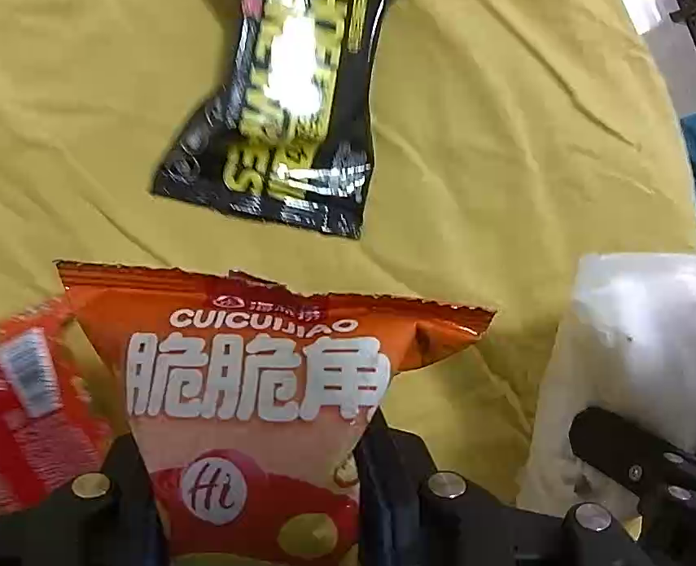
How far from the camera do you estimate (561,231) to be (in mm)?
237

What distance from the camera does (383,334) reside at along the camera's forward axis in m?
0.090

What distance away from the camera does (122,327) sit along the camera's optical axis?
0.081 meters

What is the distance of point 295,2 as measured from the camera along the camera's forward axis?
0.196 metres

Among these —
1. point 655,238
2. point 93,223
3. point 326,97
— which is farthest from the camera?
point 655,238

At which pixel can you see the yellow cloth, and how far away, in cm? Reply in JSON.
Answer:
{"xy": [15, 98], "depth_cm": 16.9}

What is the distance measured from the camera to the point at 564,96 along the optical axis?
0.780ft

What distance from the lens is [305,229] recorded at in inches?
8.05

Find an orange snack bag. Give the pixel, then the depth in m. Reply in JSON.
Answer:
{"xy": [260, 383], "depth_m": 0.081}

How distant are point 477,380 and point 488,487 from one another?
0.056 m

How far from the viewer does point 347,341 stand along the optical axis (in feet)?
0.285

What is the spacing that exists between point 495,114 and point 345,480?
20.0 centimetres

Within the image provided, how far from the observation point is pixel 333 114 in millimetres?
205

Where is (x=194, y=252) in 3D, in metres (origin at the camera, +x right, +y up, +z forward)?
(-0.061, 0.012, 0.193)

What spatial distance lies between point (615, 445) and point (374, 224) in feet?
0.431

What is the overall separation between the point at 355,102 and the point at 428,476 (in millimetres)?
167

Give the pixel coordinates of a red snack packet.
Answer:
(15, 405)

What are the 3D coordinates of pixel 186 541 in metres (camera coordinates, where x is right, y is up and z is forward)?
(-0.025, -0.043, 0.072)

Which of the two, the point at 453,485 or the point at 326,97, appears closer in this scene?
the point at 453,485

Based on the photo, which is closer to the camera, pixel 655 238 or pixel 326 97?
pixel 326 97
